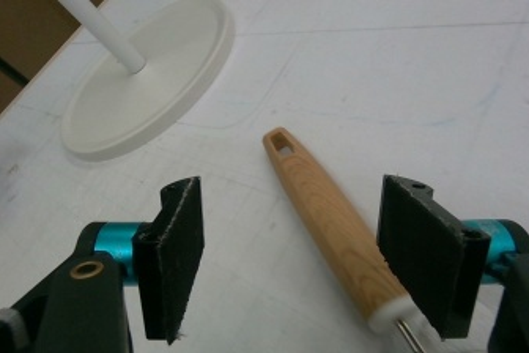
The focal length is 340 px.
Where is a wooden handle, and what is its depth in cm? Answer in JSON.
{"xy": [344, 237], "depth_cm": 14.7}
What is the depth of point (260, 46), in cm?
27.8
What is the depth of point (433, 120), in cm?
17.0
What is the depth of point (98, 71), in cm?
38.3
